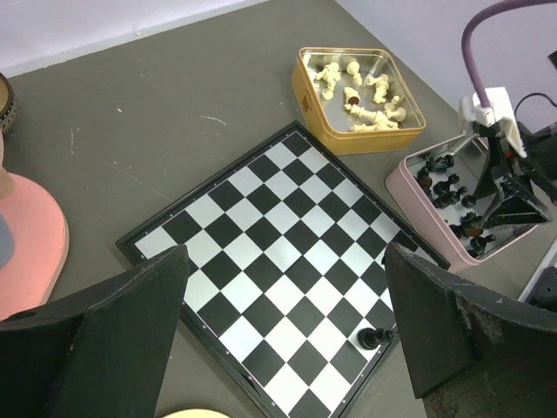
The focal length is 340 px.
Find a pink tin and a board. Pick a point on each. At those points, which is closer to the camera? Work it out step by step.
Pink tin: pixel (428, 219), depth: about 48.9 cm
Board: pixel (287, 235), depth: about 44.1 cm
Compare the depths: 44.1 < 48.9
Closer to the camera: board
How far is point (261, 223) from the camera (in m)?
0.440
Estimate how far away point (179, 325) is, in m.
0.380
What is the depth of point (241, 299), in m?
0.391
